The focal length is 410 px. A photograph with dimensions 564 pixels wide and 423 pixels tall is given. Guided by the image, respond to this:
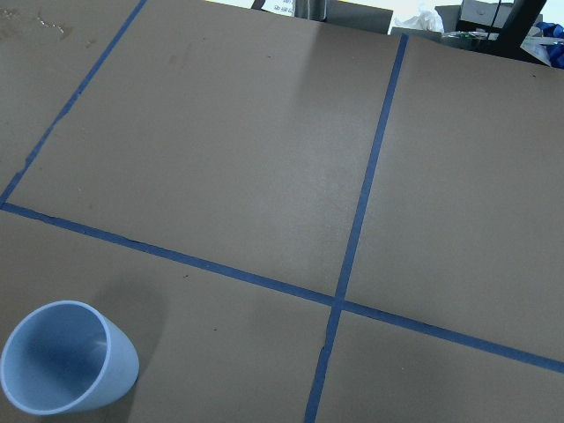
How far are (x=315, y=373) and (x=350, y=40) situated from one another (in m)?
0.451

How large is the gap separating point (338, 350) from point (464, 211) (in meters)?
0.212

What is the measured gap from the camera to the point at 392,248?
0.439 meters

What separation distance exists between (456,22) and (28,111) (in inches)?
27.27

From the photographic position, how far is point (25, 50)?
583 mm

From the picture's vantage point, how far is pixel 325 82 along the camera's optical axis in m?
0.549

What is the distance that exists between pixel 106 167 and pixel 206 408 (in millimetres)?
297

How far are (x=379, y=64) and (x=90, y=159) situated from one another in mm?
398

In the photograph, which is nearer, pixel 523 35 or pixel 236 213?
pixel 236 213

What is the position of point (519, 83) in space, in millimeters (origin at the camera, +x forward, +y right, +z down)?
(546, 318, -171)

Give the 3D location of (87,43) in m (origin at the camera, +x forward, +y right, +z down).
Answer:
(0.587, -0.282, -0.241)

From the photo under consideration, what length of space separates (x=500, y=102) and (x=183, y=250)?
1.448 feet

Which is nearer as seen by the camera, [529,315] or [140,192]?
[529,315]

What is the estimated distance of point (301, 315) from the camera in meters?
0.407

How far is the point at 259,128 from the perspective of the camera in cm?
51.5

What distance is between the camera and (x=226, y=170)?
487 mm

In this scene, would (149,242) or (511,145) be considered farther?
(511,145)

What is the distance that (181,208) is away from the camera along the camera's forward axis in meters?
0.463

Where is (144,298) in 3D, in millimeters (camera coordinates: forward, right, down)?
(415, -142, 90)

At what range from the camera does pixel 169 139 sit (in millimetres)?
508

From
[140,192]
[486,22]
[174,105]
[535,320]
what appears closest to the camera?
[535,320]

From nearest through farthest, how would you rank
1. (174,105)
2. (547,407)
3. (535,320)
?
1. (547,407)
2. (535,320)
3. (174,105)

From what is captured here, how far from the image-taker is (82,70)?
0.564m
